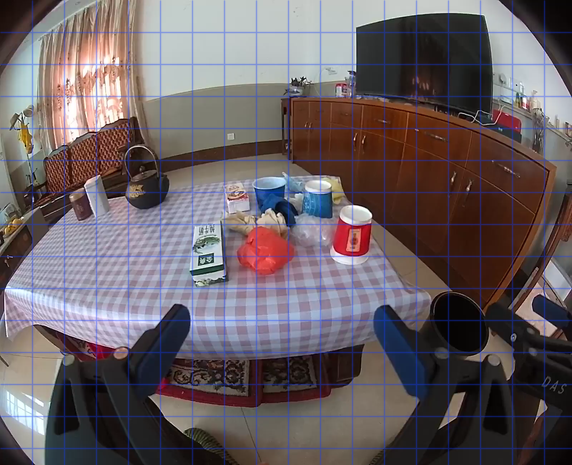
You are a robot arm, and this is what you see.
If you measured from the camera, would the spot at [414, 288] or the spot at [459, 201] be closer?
The spot at [414, 288]

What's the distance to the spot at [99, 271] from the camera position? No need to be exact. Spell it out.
Thirty-four centimetres

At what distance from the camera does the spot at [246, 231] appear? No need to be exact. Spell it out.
Forty-two centimetres

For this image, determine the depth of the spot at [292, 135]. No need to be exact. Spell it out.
Two hundred twenty centimetres

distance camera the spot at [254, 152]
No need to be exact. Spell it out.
Two hundred seventy centimetres

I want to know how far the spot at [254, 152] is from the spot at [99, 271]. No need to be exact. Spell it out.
Two hundred sixty-eight centimetres

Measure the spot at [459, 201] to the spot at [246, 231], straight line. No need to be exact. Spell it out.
Ninety-one centimetres

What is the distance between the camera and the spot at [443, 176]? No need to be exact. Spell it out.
Seventy-five centimetres

